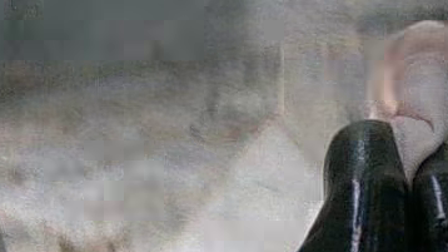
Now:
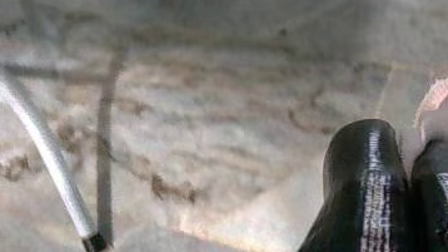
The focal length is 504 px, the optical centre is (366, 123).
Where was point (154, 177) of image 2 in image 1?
[61, 242]
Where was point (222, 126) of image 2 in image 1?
[120, 165]
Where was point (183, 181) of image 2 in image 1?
[96, 236]
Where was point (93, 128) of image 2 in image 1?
out of view
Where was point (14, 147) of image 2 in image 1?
out of view
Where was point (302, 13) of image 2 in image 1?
[170, 21]
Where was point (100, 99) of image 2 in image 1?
out of view
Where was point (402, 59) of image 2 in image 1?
[290, 41]
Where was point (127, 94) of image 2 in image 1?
out of view
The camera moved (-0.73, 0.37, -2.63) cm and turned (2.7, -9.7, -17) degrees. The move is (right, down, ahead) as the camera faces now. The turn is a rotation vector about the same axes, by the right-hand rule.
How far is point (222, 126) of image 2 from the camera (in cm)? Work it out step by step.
Same point in image 1: (120, 165)
Lens distortion: small
With the camera's turn undone = (120, 165) rotated by (-2.7, 9.7, 17) degrees = (212, 128)
Parallax in x = 212 - 222 = -10 px
Pixels from centre = 212 - 366 = -154 px
Depth = (focal length * move right - pixels from centre * move ahead) / parallax = (504 * (-0.73) - (-154) * (-2.63)) / (-10) = (-367.92 - 405.02) / (-10) = -772.94 / (-10) = 77.3 cm
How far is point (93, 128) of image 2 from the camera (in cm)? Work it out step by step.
Same point in image 1: out of view, so can't triangulate
Estimated depth ~ 82.8 cm
